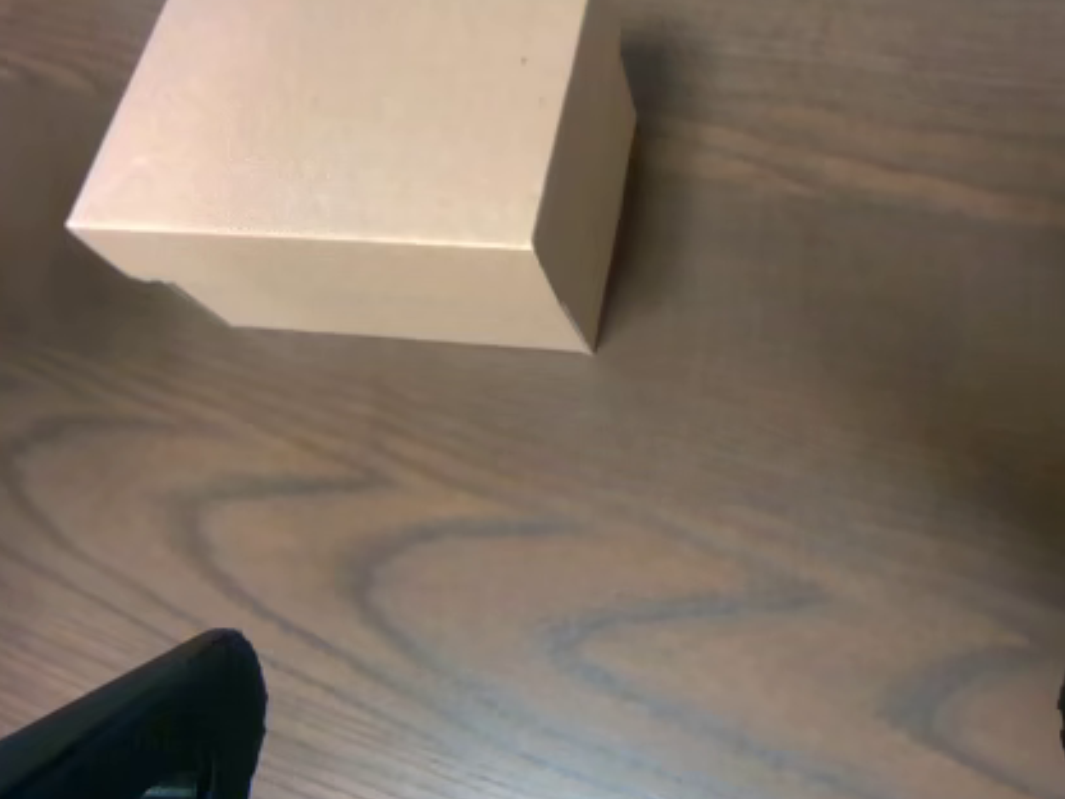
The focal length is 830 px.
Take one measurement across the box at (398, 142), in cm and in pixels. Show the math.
Real size: about 21.3 cm
Edge pixels: (113, 121), (625, 159)
Apparent size = sqrt((625 - 113)^2 + (159 - 121)^2) = 513 px
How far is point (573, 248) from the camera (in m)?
0.33
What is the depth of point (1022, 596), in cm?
31.5
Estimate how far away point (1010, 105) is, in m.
0.39
